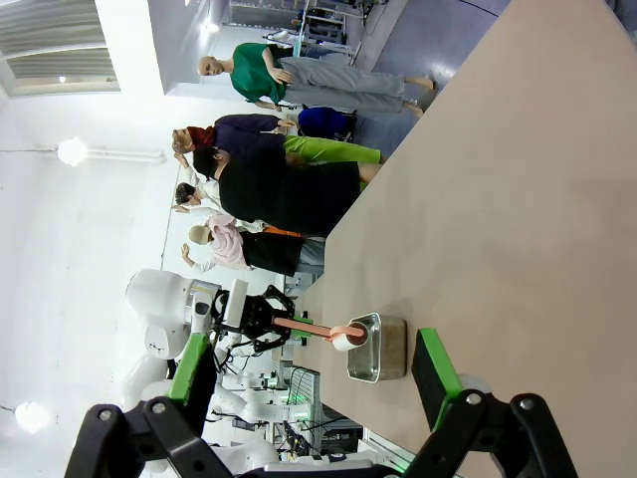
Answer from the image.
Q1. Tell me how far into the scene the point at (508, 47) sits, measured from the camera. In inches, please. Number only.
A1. 15.4

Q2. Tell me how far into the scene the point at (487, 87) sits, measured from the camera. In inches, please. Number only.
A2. 17.5

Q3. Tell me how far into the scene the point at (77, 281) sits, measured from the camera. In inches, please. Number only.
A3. 162.5

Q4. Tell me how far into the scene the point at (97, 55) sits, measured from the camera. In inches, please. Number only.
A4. 152.5

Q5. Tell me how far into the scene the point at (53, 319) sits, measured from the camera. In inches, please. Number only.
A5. 152.4

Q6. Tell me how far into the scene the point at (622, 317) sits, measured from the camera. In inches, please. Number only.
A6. 8.6

